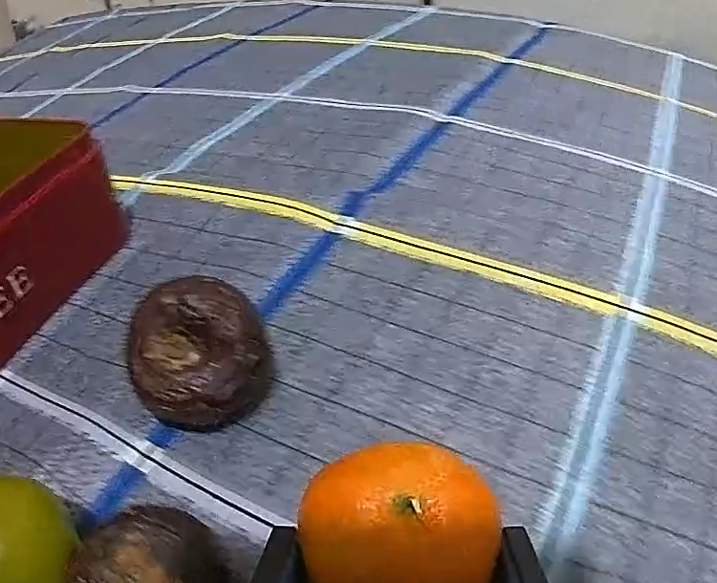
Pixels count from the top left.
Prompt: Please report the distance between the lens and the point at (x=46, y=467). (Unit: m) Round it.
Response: Roughly 0.14 m.

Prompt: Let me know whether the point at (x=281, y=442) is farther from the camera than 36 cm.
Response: No.

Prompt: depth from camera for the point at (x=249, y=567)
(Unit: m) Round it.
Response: Looks like 0.12 m.

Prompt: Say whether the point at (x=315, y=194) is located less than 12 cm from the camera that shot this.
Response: No.

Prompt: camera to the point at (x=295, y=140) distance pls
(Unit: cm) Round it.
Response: 28 cm, roughly.

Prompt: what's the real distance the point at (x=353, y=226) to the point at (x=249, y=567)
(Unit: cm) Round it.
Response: About 13 cm apart.

